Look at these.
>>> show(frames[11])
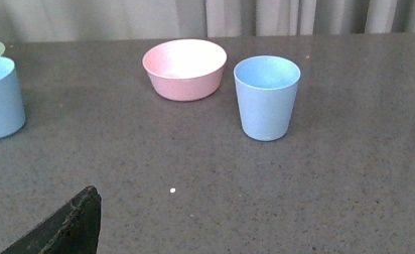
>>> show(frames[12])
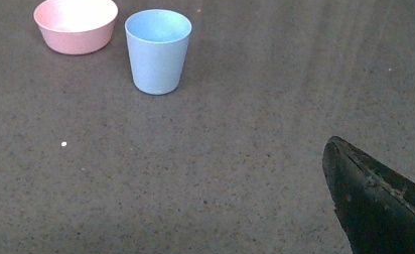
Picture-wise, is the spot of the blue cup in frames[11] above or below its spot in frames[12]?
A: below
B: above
A
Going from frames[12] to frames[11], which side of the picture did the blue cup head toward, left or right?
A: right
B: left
A
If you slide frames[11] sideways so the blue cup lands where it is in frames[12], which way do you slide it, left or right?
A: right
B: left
B
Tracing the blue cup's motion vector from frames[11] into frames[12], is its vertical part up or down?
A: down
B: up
B
